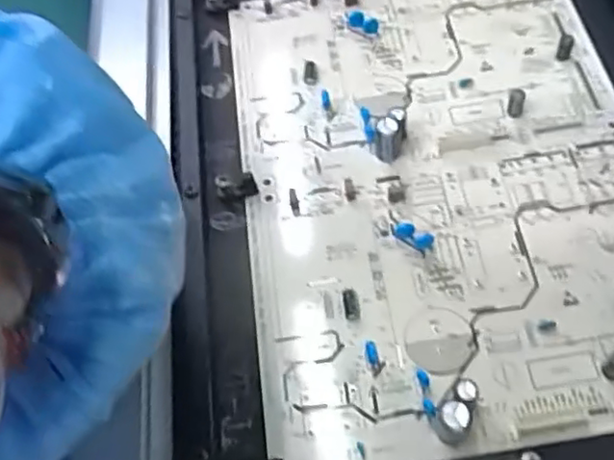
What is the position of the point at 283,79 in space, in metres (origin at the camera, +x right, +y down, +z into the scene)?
(-0.013, -0.085, 0.365)

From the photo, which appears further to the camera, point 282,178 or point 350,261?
point 282,178

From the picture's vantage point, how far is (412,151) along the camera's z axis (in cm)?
32.4

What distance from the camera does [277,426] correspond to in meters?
0.26

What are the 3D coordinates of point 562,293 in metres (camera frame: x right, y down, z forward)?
(0.113, 0.028, 0.271)

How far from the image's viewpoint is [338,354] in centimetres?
27.0

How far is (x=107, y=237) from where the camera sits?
0.476 ft

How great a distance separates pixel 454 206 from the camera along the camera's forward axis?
0.30m

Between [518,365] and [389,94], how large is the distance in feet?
0.54

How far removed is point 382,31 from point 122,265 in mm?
269

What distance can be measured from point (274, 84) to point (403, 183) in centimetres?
10.1

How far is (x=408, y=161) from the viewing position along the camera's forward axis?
321 mm

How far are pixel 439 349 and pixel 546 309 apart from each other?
5.1 centimetres

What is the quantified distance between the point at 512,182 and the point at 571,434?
4.90 inches

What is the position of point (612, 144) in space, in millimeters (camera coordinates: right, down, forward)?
(154, -42, 310)

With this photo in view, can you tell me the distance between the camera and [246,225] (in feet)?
1.02

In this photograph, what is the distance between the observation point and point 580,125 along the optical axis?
0.32 m

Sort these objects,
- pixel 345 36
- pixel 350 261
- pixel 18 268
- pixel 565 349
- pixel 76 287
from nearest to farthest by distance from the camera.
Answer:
pixel 18 268, pixel 76 287, pixel 565 349, pixel 350 261, pixel 345 36

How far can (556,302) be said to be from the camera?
0.27m

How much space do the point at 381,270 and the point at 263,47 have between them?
167mm

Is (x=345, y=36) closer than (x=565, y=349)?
No

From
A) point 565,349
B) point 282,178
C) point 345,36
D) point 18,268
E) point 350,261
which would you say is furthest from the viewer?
point 345,36

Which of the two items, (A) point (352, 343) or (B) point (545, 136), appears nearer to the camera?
(A) point (352, 343)
